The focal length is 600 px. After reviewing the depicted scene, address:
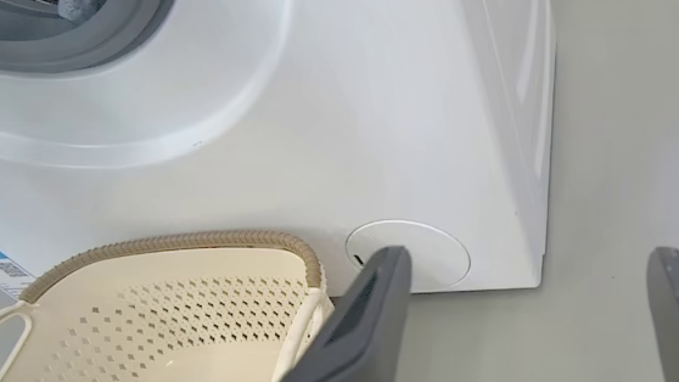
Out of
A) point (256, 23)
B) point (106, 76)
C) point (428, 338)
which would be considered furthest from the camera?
point (428, 338)

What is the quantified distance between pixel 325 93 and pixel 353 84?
0.020 m

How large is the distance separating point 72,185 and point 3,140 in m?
0.056

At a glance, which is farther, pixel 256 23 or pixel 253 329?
pixel 253 329

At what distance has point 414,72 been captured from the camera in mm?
346

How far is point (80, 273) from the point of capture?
21.82 inches

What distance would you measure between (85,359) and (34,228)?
0.117 metres

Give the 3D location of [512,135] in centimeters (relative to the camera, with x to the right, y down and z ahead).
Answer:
(11.6, -3.7, 39.1)

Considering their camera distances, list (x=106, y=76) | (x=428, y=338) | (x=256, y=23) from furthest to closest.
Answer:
(x=428, y=338) > (x=106, y=76) > (x=256, y=23)

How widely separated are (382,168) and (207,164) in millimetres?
126

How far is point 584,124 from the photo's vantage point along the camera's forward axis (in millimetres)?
602

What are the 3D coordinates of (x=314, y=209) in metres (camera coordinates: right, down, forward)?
(-0.016, 0.015, 0.467)

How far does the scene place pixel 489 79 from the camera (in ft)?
1.147

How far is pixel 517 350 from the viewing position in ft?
1.517

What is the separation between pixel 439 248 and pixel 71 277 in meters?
0.300

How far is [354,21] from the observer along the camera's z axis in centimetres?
33.3

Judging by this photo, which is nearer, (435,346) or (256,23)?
(256,23)

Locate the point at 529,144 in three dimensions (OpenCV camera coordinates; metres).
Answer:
(0.148, -0.036, 0.452)

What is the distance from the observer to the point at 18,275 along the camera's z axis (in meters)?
0.652

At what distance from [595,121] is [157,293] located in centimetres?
45.0

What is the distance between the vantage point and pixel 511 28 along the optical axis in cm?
41.8

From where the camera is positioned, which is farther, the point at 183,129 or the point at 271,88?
the point at 183,129

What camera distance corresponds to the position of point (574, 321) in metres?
0.457
